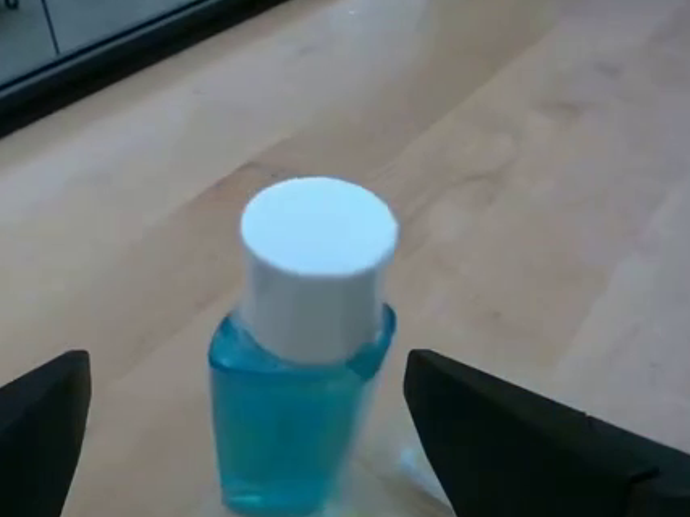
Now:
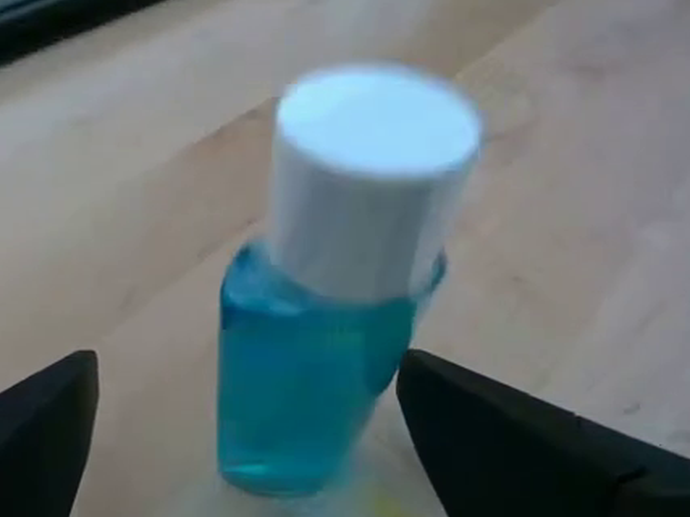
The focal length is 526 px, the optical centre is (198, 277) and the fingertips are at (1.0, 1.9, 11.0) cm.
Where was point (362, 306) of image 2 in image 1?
[324, 365]
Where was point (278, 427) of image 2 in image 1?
[264, 462]
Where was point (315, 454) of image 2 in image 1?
[304, 485]
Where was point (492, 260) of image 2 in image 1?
[470, 297]
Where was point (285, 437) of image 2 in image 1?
[271, 470]
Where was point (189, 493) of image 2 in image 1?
out of view
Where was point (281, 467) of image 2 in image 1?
[275, 497]
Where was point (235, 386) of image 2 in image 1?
[224, 430]
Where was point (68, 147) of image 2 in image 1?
[83, 204]
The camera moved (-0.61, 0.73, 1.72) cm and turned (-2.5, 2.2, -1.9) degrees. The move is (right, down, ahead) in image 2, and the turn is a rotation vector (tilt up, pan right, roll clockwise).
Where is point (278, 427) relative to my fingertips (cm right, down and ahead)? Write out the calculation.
Same point in image 1: (264, 462)
Lens distortion: small
Corrected for the turn = (264, 462) rotated by (2.5, -2.2, 1.9) degrees = (237, 438)
Disparity in x = 237 − 278 = -41 px
Pixels from centre = 237 − 198 = 39 px
Depth = (focal length × move right − pixels from centre × move ahead) / disparity = (526 × (-0.61) − 39 × 1.72) / (-41) = (-320.86 − 67.08) / (-41) = -387.94 / (-41) = 9.5 cm
Right of the camera = (x − centre x) × depth / focal length = (278 − 198) × 9.5 / 526 = 1.4 cm
Down from the camera = (y − centre y) × depth / focal length = (427 − 277) × 9.5 / 526 = 2.7 cm
From the fingertips = (right, down, depth) − fingertips = (1.4, 2.7, 9.5) − (1.0, 1.9, 11.0) = (0.4, 0.8, -1.5) cm
Is that point where the fingertips would close? yes
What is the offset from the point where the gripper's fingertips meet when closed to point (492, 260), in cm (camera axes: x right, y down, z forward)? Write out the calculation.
Same point in image 1: (470, 297)
Lens distortion: small
Corrected for the turn = (470, 297) rotated by (2.5, -2.2, 1.9) degrees = (444, 282)
Disparity in x = 444 − 492 = -48 px
Pixels from centre = 444 − 198 = 246 px
Depth = (focal length × move right − pixels from centre × move ahead) / disparity = (526 × (-0.61) − 246 × 1.72) / (-48) = (-320.86 − 423.12) / (-48) = -743.98 / (-48) = 15.5 cm
Right of the camera = (x − centre x) × depth / focal length = (492 − 198) × 15.5 / 526 = 8.7 cm
Down from the camera = (y − centre y) × depth / focal length = (260 − 277) × 15.5 / 526 = -0.5 cm
From the fingertips = (right, down, depth) − fingertips = (8.7, -0.5, 15.5) − (1.0, 1.9, 11.0) = (7.7, -2.4, 4.5) cm
Is that point where the fingertips would close? no
